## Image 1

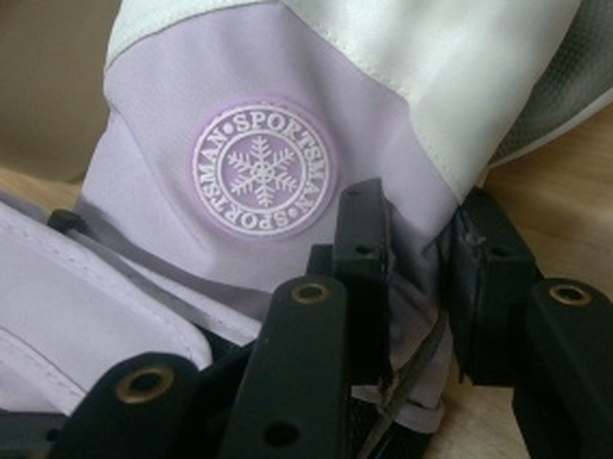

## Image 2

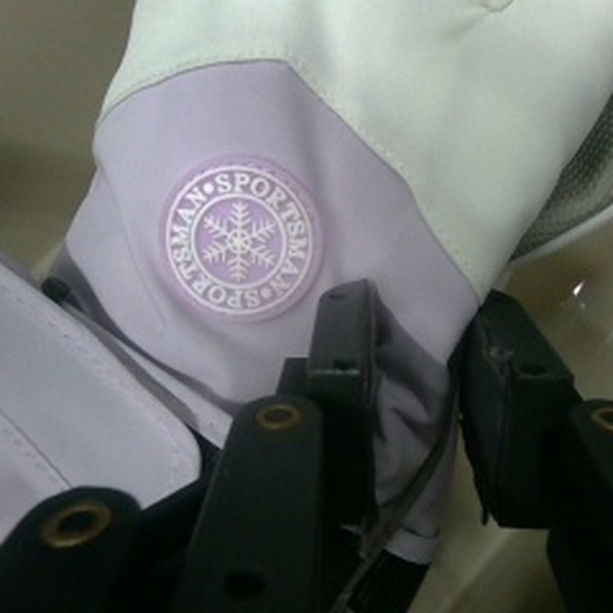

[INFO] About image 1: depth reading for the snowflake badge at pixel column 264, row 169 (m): 0.086
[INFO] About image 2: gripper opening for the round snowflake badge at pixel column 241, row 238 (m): 0.024
